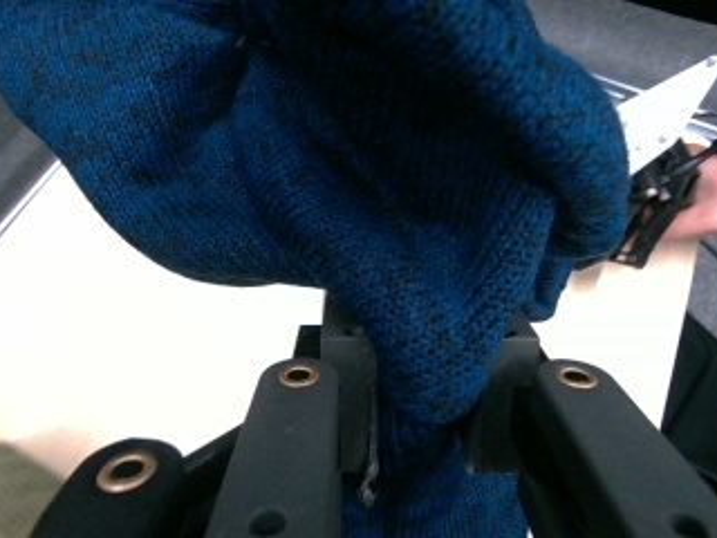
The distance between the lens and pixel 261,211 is 84mm.
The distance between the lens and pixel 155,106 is 85mm.
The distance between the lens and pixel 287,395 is 69mm.
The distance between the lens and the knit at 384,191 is 79mm.
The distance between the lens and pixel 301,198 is 80mm.
